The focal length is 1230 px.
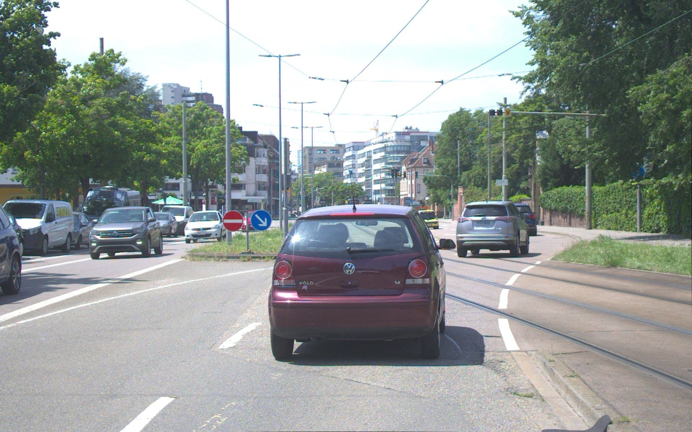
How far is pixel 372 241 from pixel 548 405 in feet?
8.02

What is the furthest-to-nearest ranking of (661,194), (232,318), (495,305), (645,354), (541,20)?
(661,194), (541,20), (495,305), (232,318), (645,354)

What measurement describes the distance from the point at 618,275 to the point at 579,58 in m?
23.1

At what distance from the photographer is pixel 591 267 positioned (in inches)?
1136

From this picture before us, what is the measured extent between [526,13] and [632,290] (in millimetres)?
32596

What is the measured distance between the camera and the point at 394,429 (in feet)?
27.2

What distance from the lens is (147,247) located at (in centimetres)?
3721

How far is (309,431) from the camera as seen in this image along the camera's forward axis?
27.0 ft

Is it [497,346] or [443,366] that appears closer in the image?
[443,366]

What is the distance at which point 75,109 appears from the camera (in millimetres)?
52470

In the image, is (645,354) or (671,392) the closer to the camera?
(671,392)

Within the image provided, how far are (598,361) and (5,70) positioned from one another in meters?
36.1

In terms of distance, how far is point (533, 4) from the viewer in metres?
51.6

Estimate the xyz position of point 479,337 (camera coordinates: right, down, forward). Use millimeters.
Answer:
(1498, 1384, 13665)

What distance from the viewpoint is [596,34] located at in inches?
1873

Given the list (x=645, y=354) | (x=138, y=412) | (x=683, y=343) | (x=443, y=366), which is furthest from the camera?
(x=683, y=343)

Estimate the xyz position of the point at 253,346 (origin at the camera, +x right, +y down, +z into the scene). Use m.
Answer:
(-0.94, 1.40, 12.95)

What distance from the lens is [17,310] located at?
17.5 metres

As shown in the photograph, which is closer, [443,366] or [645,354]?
[443,366]

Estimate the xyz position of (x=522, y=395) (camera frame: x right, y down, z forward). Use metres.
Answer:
(1.42, 1.45, 9.80)

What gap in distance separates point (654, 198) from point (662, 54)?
8.07 metres

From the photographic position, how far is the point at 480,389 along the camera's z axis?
9.99 meters

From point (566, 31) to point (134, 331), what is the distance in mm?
38597
